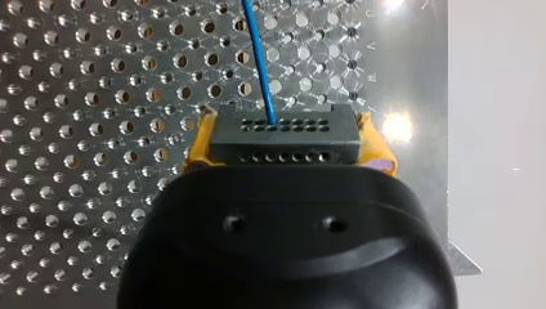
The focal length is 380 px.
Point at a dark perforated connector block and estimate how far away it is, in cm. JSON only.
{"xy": [313, 138], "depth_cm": 12.0}
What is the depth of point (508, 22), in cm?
25.3
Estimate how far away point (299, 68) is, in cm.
25.0
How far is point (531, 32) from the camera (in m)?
0.255
